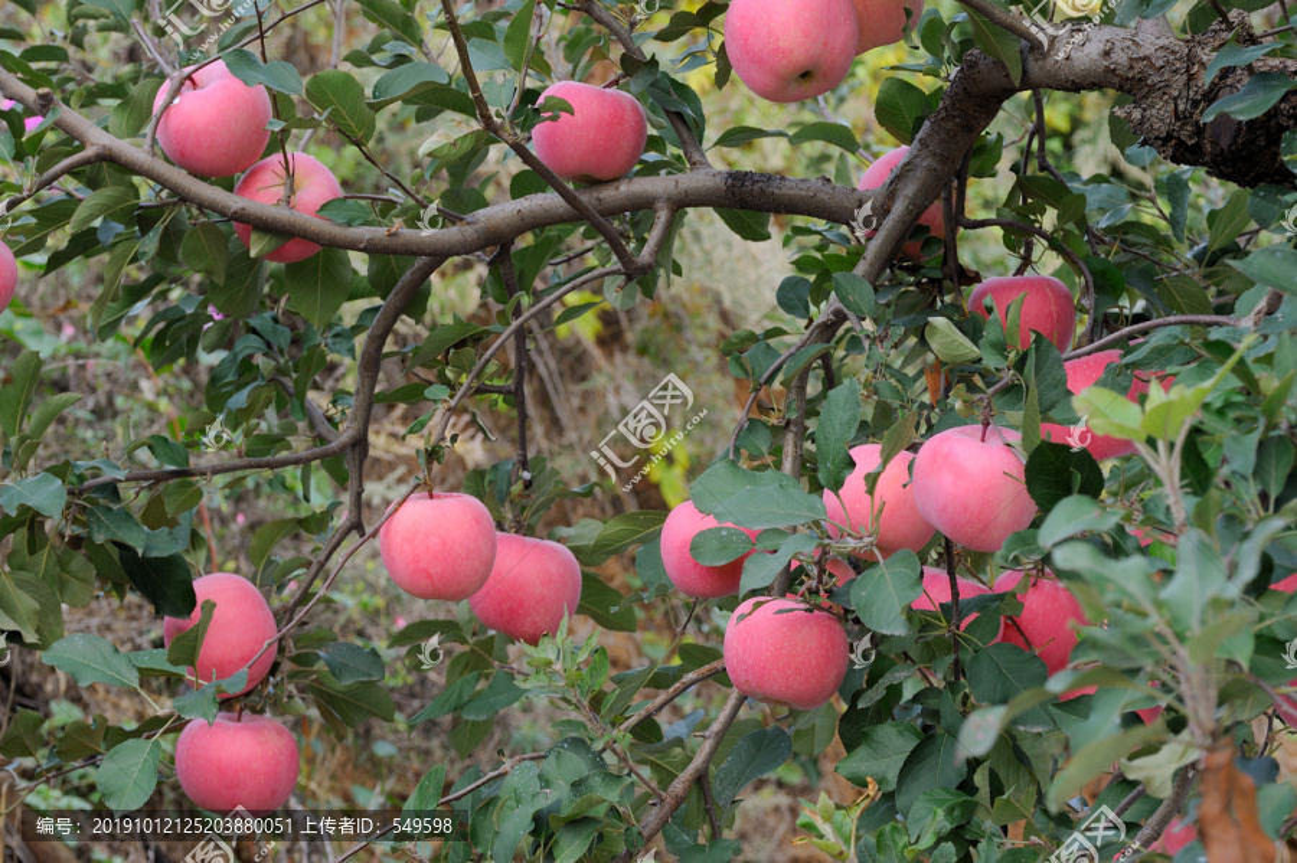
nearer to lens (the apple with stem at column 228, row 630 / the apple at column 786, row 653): apple
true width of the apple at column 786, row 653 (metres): 0.081
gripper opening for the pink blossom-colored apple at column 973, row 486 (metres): 0.074
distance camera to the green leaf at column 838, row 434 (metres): 0.932
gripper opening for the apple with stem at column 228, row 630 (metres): 0.089
